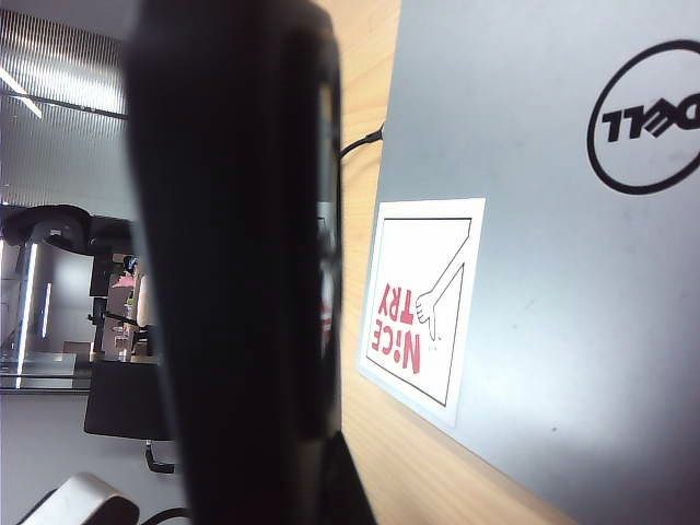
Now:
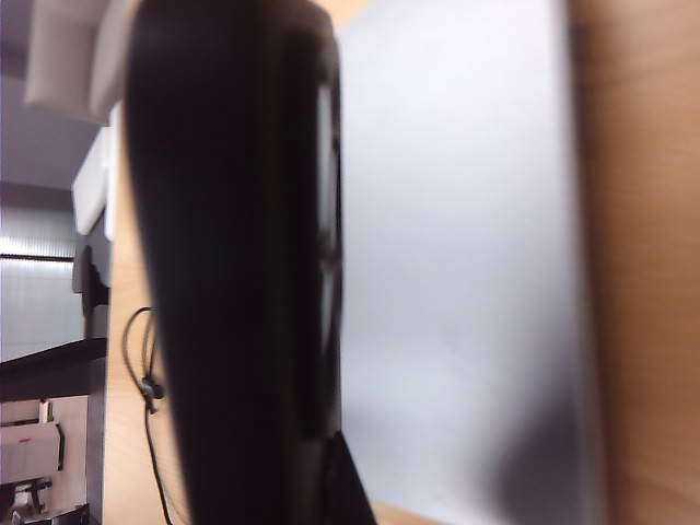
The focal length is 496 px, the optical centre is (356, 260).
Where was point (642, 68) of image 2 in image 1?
out of view
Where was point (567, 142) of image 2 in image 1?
out of view
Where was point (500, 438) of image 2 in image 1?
out of view
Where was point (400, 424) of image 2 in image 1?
out of view
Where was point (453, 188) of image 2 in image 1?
out of view
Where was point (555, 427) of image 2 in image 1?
out of view
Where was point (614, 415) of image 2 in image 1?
out of view
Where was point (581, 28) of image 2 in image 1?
out of view
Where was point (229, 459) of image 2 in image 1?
on the gripper
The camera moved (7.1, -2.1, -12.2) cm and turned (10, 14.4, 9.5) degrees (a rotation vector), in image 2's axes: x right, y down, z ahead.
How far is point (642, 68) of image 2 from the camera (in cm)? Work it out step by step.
In image 1: out of view, so can't triangulate
Estimated depth ≈ 15.4 cm
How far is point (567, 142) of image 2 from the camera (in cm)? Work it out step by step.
In image 1: out of view, so can't triangulate
Estimated depth ≈ 15.0 cm
